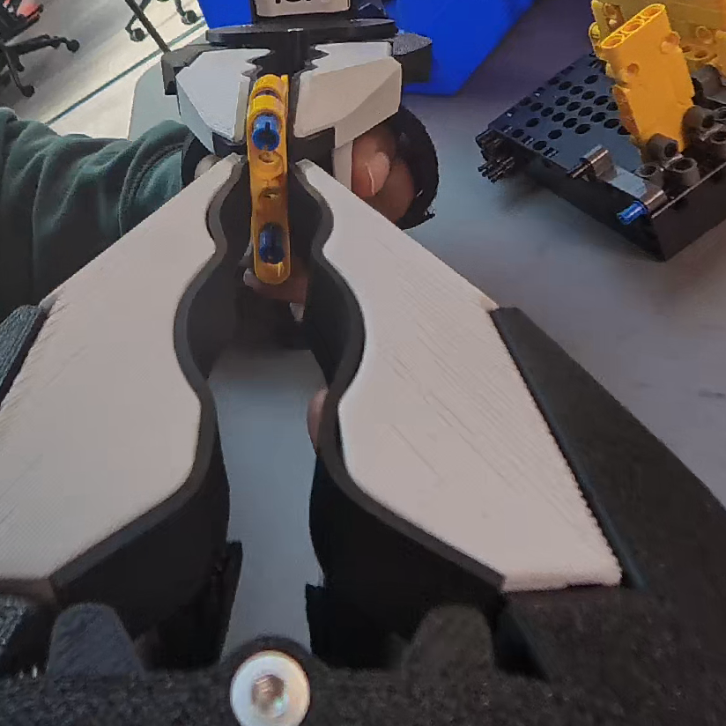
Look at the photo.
1. Which is closer to where the photo was taken from, pixel <388, 674> or the partly built black-and-yellow model at <641, 122>?
pixel <388, 674>
2. Which is closer to where the photo was taken from, pixel <51, 266> or pixel <241, 508>?
pixel <241, 508>
3. Which is closer to where the photo was taken from, pixel <498, 435> or pixel <488, 218>?
pixel <498, 435>
4. Which is closer to where the photo was taken from, pixel <224, 219> or pixel <135, 563>?
pixel <135, 563>
5. What is the direct line distance between pixel <241, 508> and the partly built black-and-yellow model at <641, 122>? (Unit: centimetres) Round it.
21
